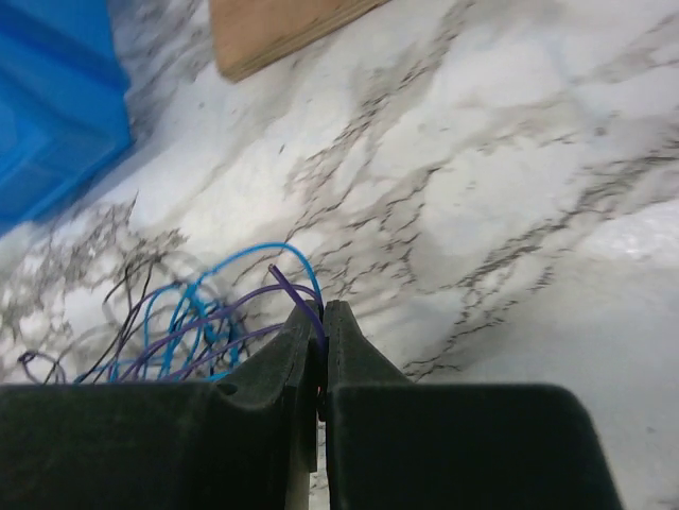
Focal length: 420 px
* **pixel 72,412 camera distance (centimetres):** 3
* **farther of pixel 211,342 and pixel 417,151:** pixel 211,342
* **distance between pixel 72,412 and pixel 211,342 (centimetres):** 20
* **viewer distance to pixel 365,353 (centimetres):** 9
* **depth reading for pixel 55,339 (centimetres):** 30
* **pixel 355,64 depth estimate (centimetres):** 21
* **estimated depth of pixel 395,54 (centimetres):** 20
